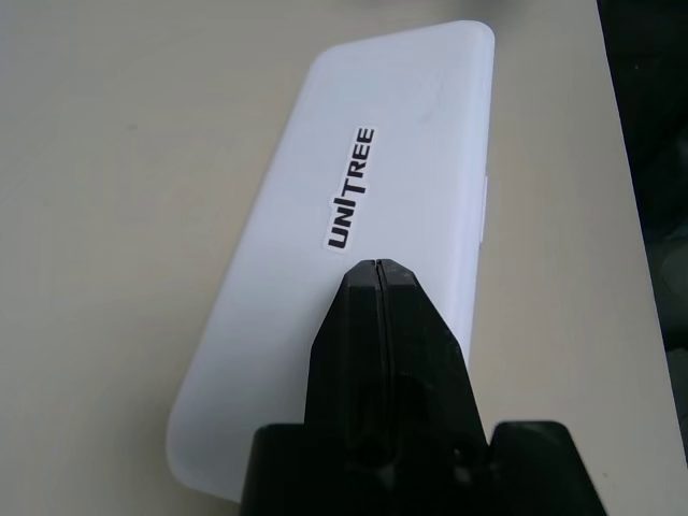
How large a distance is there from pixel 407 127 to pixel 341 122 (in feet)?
0.096

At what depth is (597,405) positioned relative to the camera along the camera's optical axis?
162mm

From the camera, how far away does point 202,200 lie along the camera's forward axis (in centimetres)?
19.6

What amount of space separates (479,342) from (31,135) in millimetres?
229

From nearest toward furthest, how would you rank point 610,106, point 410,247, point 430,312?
point 430,312 → point 410,247 → point 610,106

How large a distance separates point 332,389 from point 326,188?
0.097m

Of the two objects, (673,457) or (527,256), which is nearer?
(673,457)

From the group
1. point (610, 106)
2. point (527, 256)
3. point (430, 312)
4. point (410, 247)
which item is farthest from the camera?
point (610, 106)

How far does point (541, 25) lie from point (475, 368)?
0.246 m

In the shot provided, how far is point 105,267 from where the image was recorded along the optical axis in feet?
0.579

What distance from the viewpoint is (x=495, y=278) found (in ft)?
0.614

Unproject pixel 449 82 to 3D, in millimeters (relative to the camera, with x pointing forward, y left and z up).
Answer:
(169, -43, 70)

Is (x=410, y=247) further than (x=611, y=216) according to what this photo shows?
No

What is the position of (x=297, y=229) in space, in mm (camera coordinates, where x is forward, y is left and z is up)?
(153, 16, 10)

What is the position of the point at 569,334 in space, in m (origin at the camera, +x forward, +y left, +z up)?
(0.176, -0.095, -0.033)

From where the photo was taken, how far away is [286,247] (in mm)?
151

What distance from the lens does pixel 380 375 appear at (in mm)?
76

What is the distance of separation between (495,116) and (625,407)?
0.159 meters

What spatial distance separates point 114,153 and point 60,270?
0.064 m

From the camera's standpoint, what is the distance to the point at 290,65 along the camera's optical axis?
0.807 ft

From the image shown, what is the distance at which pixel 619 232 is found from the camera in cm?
20.4

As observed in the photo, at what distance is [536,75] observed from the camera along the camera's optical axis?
258 millimetres

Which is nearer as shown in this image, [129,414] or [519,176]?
[129,414]
